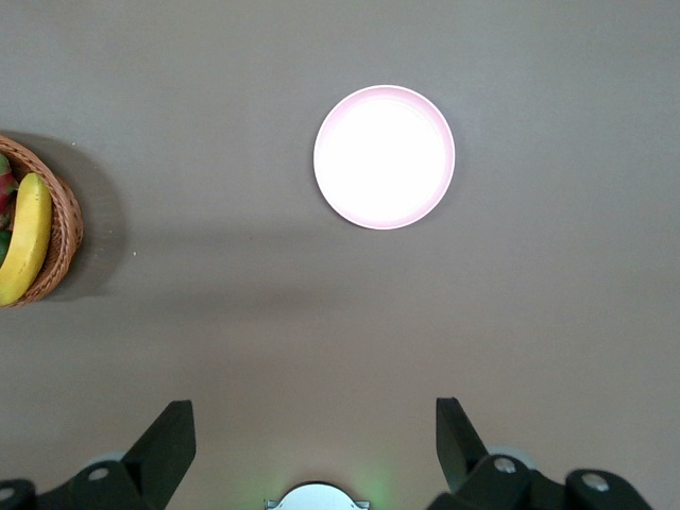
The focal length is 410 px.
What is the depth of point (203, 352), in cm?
65.8
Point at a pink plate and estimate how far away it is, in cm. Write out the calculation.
Pixel: (384, 149)
Endpoints: (384, 85), (384, 228)
Span in the image = 228 - 85 = 143 px
Real span: about 19.6 cm
Distance = focal length * real span / span in the image = 410 * 19.6 / 143 = 56.2 cm
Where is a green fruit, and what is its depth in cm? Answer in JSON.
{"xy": [5, 236], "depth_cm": 57.3}
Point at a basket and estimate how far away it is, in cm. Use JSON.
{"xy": [67, 218], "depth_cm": 54.5}
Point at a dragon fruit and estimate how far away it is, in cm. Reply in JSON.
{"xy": [7, 183], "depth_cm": 54.1}
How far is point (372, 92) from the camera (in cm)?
55.8
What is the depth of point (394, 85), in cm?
56.8
